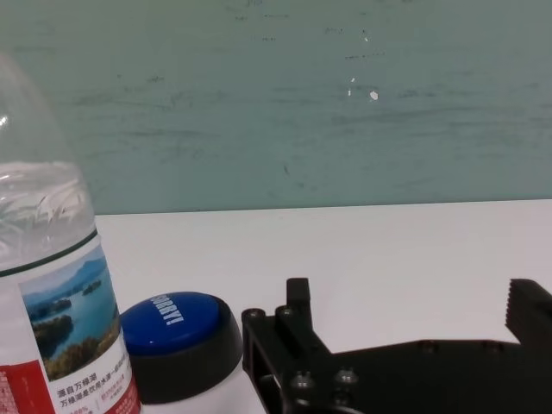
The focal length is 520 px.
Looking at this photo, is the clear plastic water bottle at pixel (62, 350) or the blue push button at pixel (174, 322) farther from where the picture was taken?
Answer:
The blue push button is further away.
